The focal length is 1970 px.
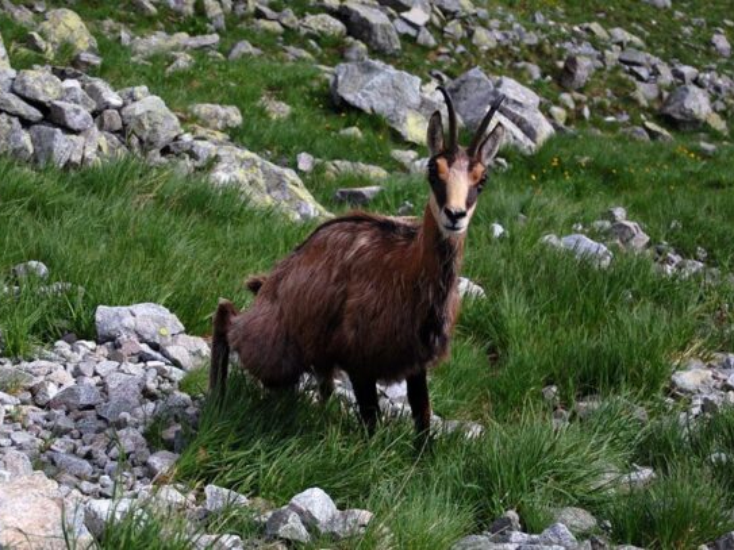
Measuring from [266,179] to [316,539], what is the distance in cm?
1183

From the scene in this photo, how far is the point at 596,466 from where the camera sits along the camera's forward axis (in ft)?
29.1

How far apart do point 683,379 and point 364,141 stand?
1360 centimetres

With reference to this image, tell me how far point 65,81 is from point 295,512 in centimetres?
1212

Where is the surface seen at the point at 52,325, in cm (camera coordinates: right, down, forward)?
(-168, 27, 1046)

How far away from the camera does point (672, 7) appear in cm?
5542

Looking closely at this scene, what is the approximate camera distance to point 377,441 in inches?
348

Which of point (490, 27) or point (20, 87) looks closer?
point (20, 87)

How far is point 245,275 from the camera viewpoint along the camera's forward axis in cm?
1332

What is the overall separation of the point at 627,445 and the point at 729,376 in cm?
317

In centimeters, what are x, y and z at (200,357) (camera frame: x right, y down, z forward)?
(-92, 45, 1083)

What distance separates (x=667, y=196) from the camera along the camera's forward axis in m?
22.4

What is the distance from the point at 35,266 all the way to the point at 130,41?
18004 millimetres

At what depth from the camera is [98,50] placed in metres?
26.3

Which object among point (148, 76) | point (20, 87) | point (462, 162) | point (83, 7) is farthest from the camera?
point (83, 7)

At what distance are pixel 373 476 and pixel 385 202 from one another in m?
11.5

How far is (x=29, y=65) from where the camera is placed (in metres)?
22.2

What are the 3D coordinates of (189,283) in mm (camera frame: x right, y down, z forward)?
(-1091, 50, 12100)

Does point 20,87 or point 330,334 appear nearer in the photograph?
point 330,334

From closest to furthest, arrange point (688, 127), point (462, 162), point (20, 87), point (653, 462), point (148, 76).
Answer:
point (462, 162) < point (653, 462) < point (20, 87) < point (148, 76) < point (688, 127)

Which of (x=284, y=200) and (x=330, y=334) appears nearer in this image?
(x=330, y=334)

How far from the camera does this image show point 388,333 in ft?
28.4

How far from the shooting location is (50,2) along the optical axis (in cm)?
3022
